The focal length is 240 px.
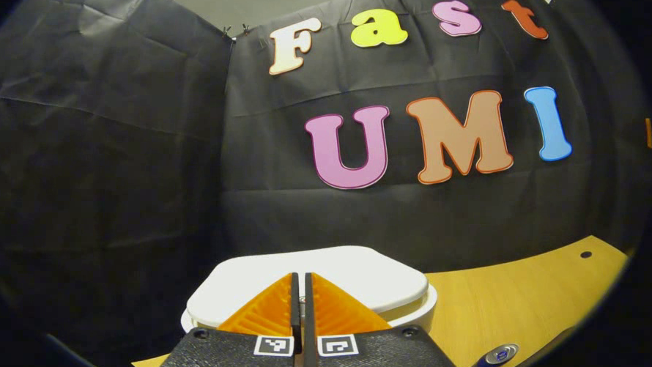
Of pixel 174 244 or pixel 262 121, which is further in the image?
pixel 262 121

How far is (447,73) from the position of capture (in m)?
0.632

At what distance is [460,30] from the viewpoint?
0.574 m

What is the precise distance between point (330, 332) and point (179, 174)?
2.563 feet

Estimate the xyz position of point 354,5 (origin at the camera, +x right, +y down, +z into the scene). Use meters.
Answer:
(0.158, -0.891, 0.741)

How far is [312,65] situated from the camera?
32.59 inches

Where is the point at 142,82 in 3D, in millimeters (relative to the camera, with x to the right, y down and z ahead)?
(-563, -342, 483)

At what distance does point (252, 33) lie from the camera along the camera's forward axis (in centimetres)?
93.9

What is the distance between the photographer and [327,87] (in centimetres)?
81.0

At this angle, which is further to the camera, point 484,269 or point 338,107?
point 338,107

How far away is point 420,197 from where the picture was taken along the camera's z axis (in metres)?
0.717

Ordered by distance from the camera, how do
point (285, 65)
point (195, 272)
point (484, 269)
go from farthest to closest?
point (285, 65) → point (195, 272) → point (484, 269)

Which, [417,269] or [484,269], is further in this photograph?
[417,269]

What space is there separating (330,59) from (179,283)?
1100 millimetres

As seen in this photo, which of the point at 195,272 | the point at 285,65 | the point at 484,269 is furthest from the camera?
the point at 285,65

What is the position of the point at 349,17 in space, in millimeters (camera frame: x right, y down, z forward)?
(123, -800, 757)

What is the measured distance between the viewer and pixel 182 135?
2.267 ft

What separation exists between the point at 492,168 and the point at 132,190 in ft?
3.561

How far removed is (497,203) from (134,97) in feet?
3.916

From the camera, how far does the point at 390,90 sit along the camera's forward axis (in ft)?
2.368

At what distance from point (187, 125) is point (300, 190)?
0.509m

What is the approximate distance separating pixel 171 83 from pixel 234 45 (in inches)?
22.94

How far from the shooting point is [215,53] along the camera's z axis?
2.743 feet
